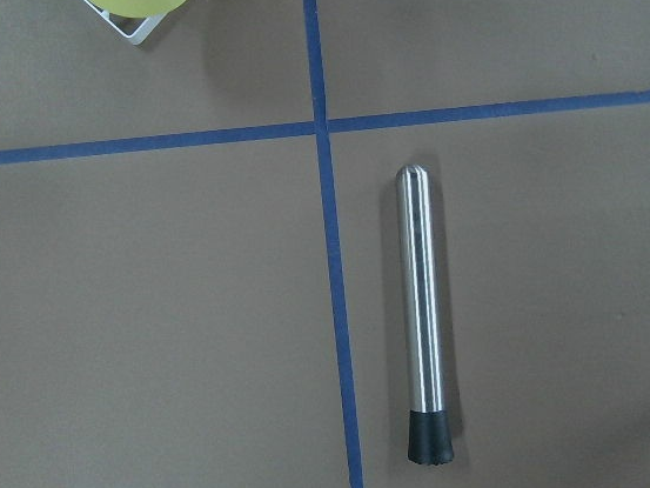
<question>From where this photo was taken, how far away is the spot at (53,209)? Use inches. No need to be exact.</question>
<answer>approximately 16 inches</answer>
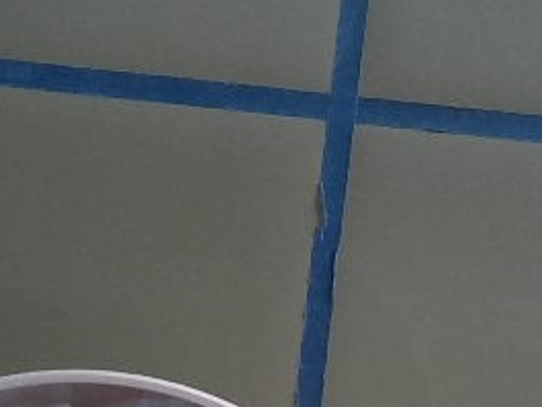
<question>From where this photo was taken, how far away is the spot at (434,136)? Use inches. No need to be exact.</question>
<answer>approximately 14 inches</answer>
